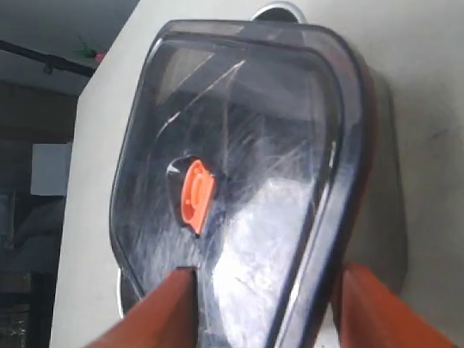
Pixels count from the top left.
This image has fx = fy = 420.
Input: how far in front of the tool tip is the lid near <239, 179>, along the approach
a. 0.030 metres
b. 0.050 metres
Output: b.
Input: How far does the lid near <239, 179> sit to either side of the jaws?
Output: left: 0.011 metres
